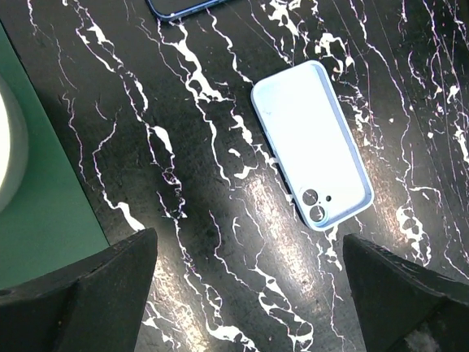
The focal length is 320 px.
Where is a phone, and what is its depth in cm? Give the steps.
Pixel: (295, 102)
Opposite edges: (283, 71), (344, 219)
Apparent size = √((344 - 283)² + (219 - 71)²) = 160 px
True size ≈ 15.2 cm
Distance from the camera = focal length · true size / apparent size = 320 · 15.2 / 160 = 30.4 cm
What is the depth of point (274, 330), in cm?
30.8
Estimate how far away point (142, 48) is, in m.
0.273
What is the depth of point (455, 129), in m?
0.340
